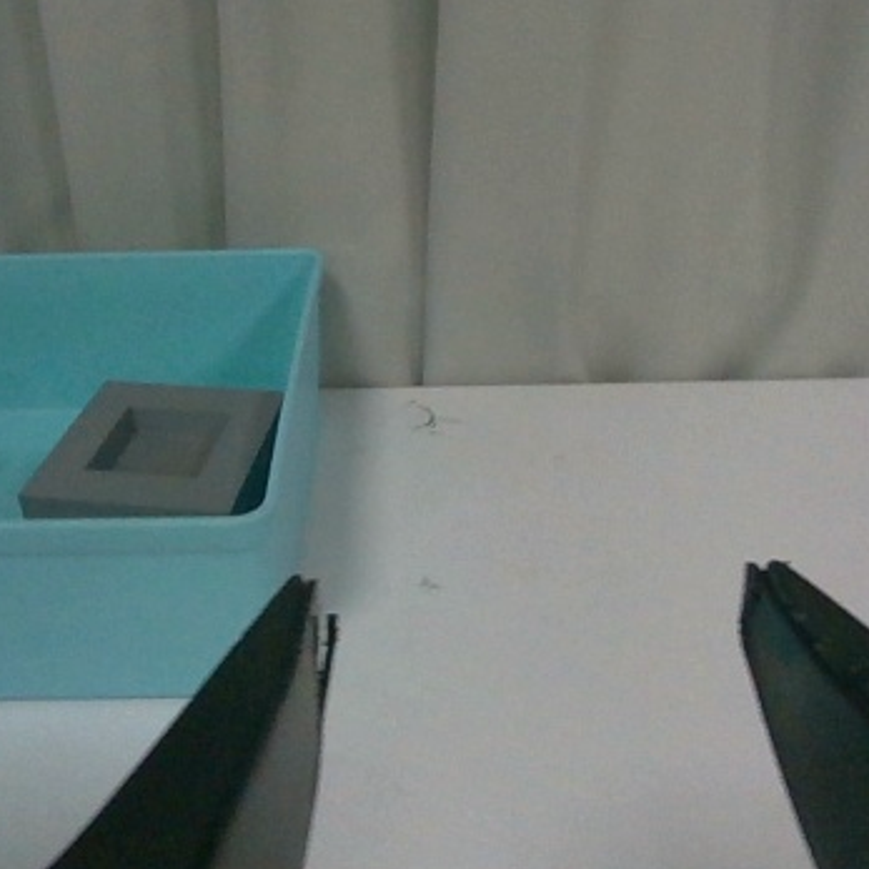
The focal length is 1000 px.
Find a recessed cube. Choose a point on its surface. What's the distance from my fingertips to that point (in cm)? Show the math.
Where the fingertips would meet: at (488, 591), depth ≈ 10.0 cm
Recessed cube: at (154, 449), depth ≈ 45.2 cm
Forward = object depth - fingertip depth = 45.2 - 10.0 = 35.2 cm
Right of the fingertips ≈ -12.4 cm
Down from the fingertips ≈ 1.5 cm
Distance = sqrt(forward^2 + right^2 + down^2) = sqrt(35.2^2 + (-12.4)^2 + 1.5^2) = 37.4 cm
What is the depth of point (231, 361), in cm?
58.8
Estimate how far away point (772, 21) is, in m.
0.510
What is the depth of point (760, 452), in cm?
56.5
